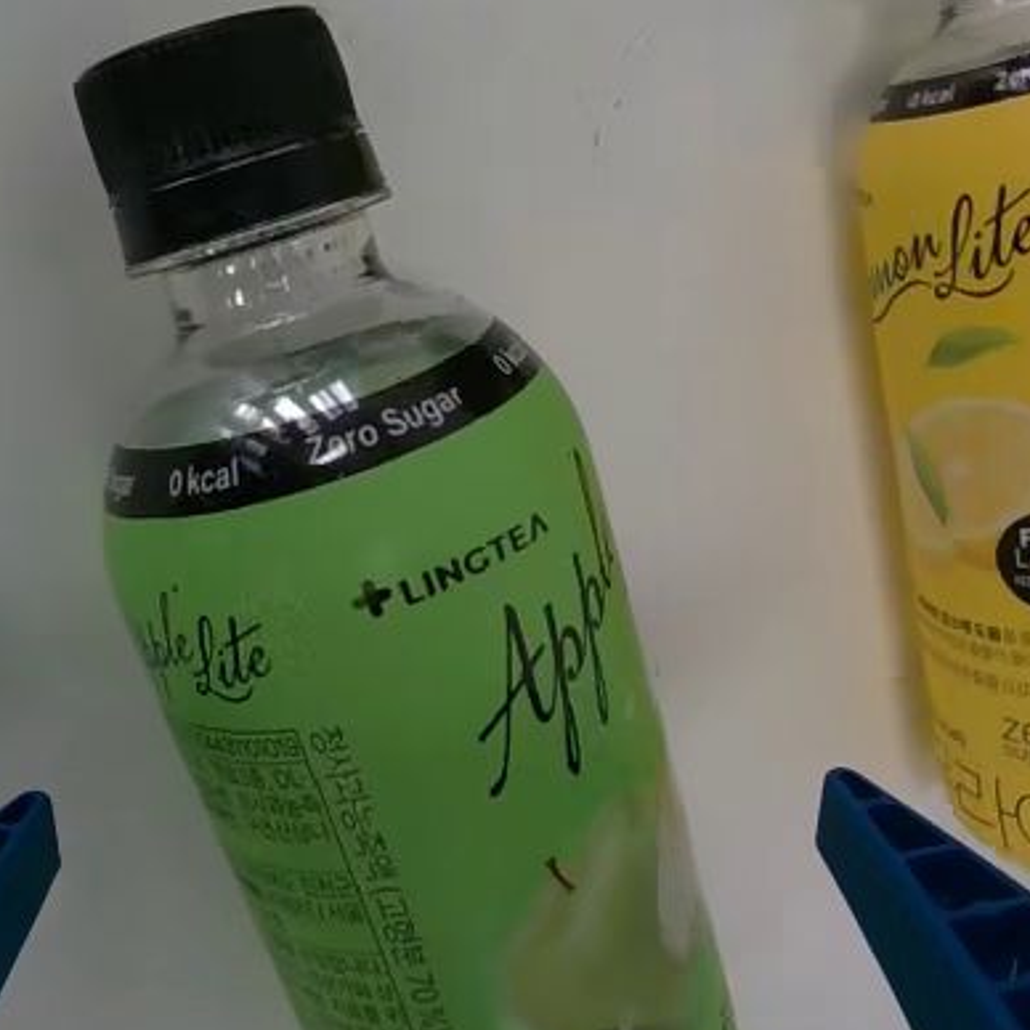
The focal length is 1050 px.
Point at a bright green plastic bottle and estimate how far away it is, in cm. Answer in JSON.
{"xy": [415, 720], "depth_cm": 11.1}
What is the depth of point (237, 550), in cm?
10.7
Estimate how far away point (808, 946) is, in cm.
24.8
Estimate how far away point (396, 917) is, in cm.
11.9
